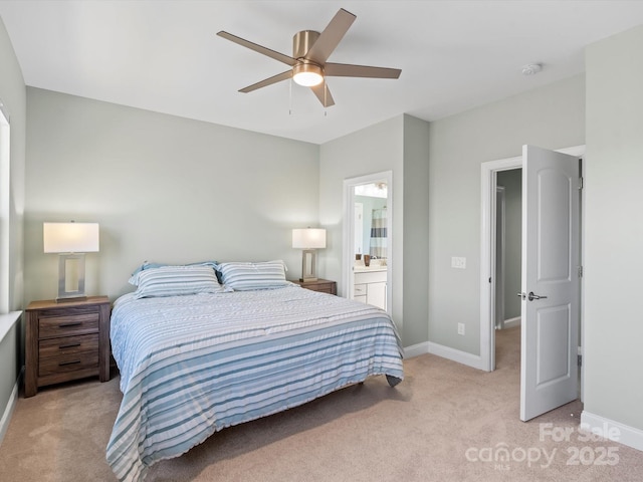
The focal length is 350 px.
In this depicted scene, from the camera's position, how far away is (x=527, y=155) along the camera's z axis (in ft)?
8.04

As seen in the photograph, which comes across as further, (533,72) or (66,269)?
(66,269)

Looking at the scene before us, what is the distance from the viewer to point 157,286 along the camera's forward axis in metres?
3.29

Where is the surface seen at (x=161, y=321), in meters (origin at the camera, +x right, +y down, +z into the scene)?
(-1.07, 0.54, 2.35)

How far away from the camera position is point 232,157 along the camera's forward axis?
4.34 meters

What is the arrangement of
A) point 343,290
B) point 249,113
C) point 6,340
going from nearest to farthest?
1. point 6,340
2. point 249,113
3. point 343,290

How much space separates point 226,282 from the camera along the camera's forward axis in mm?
3781

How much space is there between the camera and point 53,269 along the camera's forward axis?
3.32m

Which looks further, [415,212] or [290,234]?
[290,234]

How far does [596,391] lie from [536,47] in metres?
2.39

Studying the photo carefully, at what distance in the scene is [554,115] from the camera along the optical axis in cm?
301

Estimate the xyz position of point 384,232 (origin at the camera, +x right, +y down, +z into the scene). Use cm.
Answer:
(106, -14, 597)

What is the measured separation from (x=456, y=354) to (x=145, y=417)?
3049mm

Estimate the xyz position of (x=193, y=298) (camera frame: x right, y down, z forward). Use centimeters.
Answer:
(-117, 53, 323)

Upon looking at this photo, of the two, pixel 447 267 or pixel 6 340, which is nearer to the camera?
pixel 6 340

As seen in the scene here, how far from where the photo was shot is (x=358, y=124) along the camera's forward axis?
13.7ft

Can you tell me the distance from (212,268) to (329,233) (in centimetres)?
173

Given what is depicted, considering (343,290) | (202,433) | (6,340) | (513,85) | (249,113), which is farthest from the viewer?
(343,290)

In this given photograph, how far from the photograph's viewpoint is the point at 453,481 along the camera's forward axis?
1.88 m

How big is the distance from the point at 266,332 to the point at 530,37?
8.57 feet

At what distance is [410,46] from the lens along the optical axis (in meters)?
2.47

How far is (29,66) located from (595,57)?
166 inches

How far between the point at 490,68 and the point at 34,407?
4350mm
